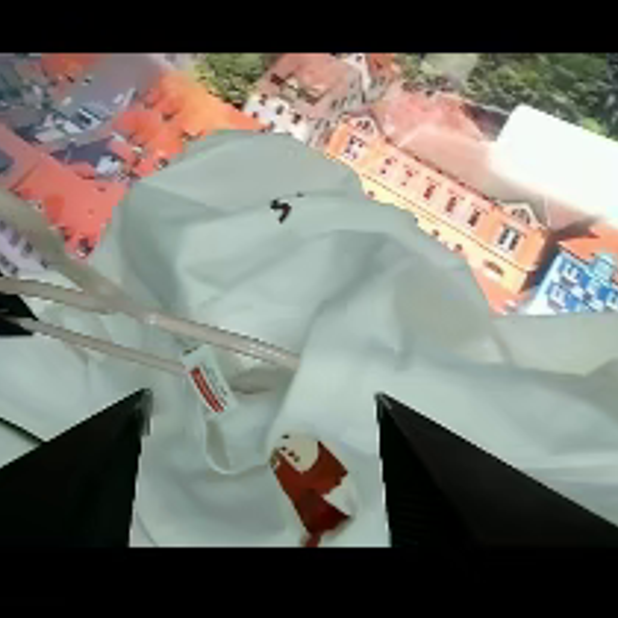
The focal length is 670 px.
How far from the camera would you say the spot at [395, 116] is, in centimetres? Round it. Approximately 53 centimetres
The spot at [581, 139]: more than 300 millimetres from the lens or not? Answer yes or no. Yes
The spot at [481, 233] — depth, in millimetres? Approximately 510 millimetres
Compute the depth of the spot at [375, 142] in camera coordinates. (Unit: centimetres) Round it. Approximately 53 centimetres
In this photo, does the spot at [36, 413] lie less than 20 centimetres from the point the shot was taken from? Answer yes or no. No
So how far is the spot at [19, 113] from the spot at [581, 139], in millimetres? Approximately 455 millimetres
